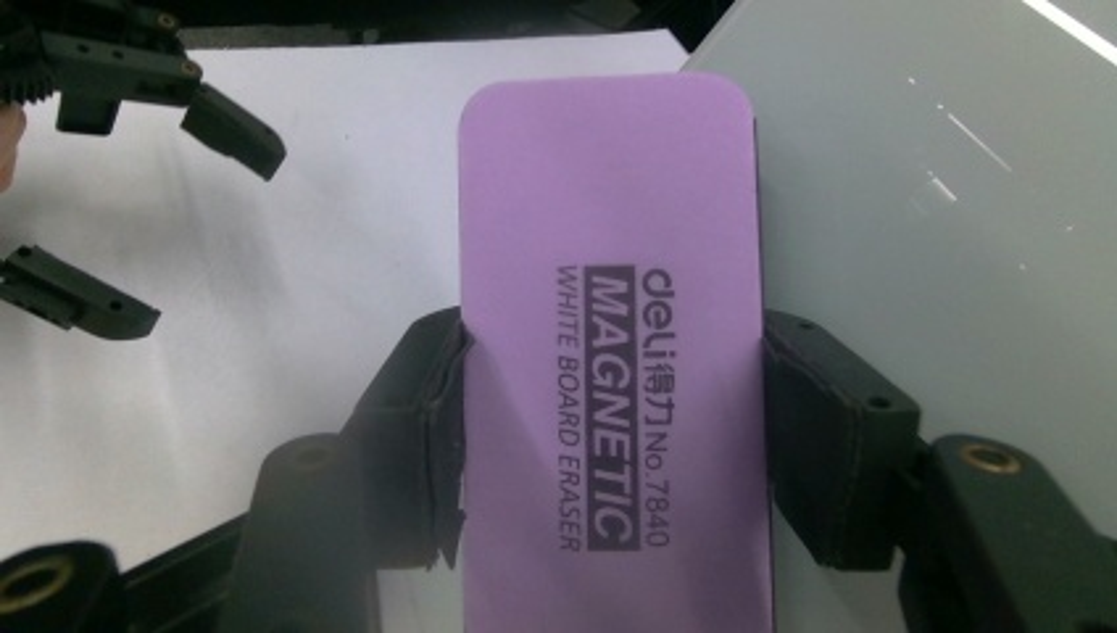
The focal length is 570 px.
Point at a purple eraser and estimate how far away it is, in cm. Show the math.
Position in the image: (615, 547)
Edges: (470, 355), (760, 353)
Apparent size = √((760 - 470)² + (355 - 353)²) = 290 px
Real size ≈ 4.2 cm
Distance from the camera = focal length × real size / apparent size = 570 × 4.2 / 290 = 8.3 cm
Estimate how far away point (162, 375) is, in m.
0.246
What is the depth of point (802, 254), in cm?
11.2
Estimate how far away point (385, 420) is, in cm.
6.7
